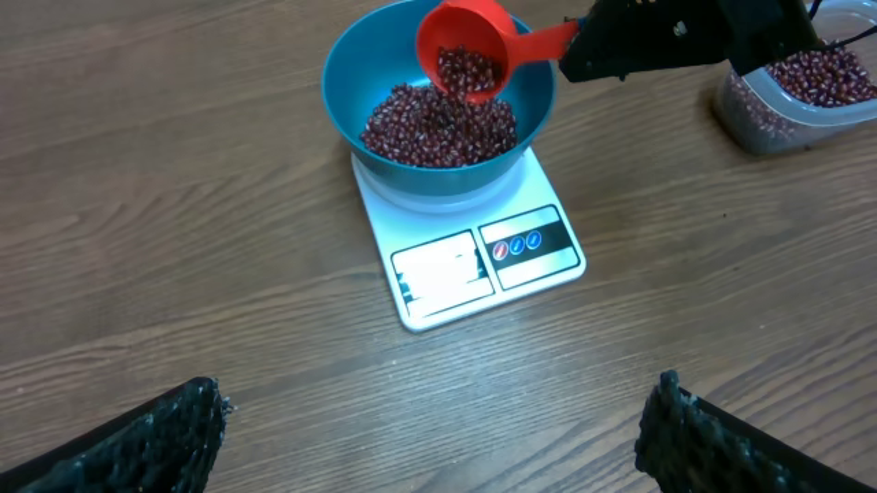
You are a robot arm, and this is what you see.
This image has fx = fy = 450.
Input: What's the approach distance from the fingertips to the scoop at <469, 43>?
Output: About 9.2 in.
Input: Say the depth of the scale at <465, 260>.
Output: About 13.7 in.
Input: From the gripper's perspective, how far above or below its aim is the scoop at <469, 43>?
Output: Up 2.6 in.
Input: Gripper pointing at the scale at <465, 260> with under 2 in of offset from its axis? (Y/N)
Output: N.
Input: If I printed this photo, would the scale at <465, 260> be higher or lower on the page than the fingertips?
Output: Higher.
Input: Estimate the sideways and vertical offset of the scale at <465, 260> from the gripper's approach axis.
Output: Right 0.8 in and down 3.5 in.
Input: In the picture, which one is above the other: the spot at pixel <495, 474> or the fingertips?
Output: The fingertips.
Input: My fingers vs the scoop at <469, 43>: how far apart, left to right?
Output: Right 0.7 in.
